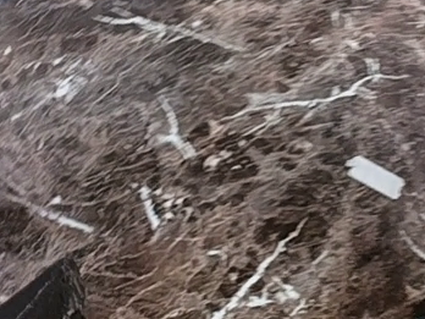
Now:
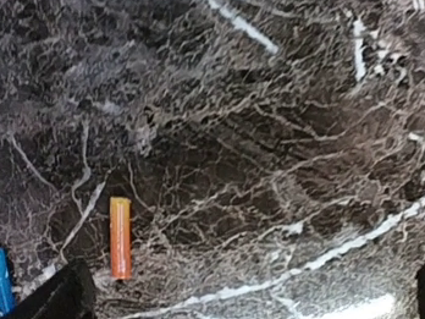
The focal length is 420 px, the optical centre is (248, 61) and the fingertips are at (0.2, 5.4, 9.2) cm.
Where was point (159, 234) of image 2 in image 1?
out of view
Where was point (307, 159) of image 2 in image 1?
[136, 294]
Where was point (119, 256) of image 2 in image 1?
out of view
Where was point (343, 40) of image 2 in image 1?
[136, 206]
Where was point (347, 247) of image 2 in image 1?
out of view
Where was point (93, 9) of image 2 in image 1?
out of view
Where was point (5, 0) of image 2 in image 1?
out of view
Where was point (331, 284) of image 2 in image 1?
out of view
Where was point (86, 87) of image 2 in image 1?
out of view
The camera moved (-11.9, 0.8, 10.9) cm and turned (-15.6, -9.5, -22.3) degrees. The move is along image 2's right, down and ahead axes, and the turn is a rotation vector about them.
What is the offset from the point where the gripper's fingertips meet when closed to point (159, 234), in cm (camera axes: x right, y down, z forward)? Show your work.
Same point in image 1: out of view, so can't triangulate
Estimated depth ~ 20.5 cm
Right of the camera ~ -4.7 cm
Down from the camera ~ 9.1 cm
Offset = (right, down, depth) - fingertips = (-4.7, 9.1, 20.5) - (0.2, 5.4, 9.2) = (-4.9, 3.7, 11.3) cm
Between the fingers? no
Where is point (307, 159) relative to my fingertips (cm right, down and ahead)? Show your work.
Same point in image 1: (136, 294)
Lens distortion: too large to triangulate
Estimated depth ~ 23.1 cm
Right of the camera = (x - centre x) * depth / focal length = (307 - 248) * 23.1 / 420 = 3.2 cm
Down from the camera = (y - centre y) * depth / focal length = (159 - 61) * 23.1 / 420 = 5.4 cm
Offset = (right, down, depth) - fingertips = (3.2, 5.4, 23.1) - (0.2, 5.4, 9.2) = (3.0, 0.0, 13.9) cm
Between the fingers? no
